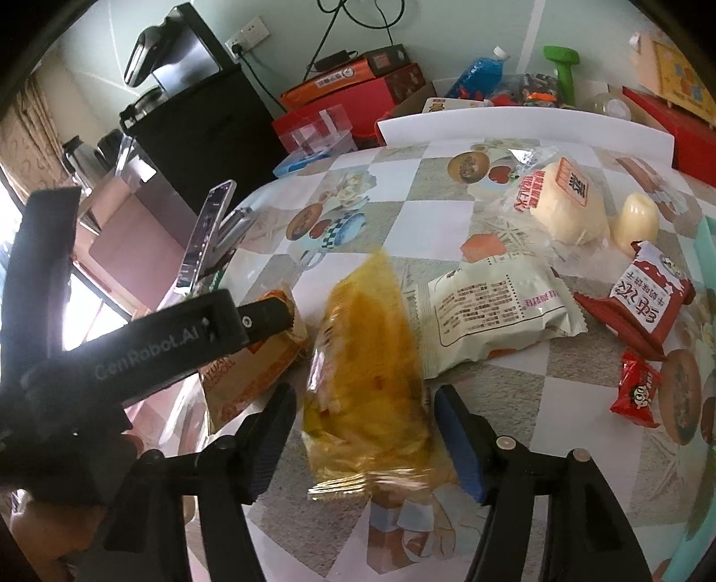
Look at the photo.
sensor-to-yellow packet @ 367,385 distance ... 106 mm
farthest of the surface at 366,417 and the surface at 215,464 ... the surface at 366,417
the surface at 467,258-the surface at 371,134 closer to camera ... the surface at 467,258
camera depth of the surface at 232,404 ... 141 mm
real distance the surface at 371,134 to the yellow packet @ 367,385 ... 486 mm
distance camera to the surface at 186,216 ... 524 mm
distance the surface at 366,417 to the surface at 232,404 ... 88 mm
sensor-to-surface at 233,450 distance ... 70 mm
